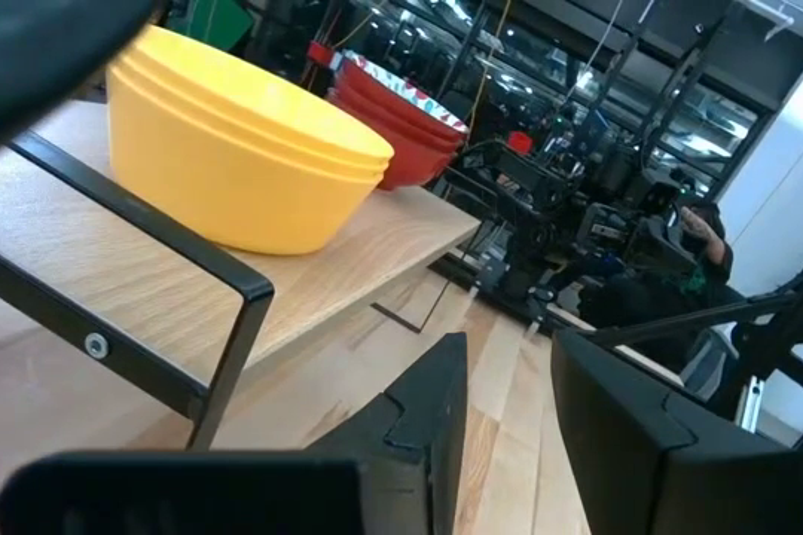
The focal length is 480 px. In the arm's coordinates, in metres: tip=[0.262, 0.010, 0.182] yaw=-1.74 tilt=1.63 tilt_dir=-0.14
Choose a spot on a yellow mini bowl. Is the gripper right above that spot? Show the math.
Yellow mini bowl: pixel (263, 205)
Where the gripper would land: (422, 519)
Gap right in the image ≈ -0.090 m
Gap up in the image ≈ 0.081 m
Image right, in the arm's axes = (cos(yaw), sin(yaw)) = (cos(-1.74), sin(-1.74)) = (-0.168, -0.986)
Image up, in the arm's axes = (-sin(yaw), cos(yaw)) = (0.986, -0.168)
Move = gap right × image right + gap up × image up = -0.090 × (-0.168, -0.986) + 0.081 × (0.986, -0.168) = (0.095, 0.075) m
Goal = tip + move = (0.262, 0.010) + (0.095, 0.075) = (0.357, 0.085) m
Distance to move = √(0.095² + 0.075²) = 0.121 m
Lined up (within 0.02 m)? 0.121 ≥ 0.02, so no
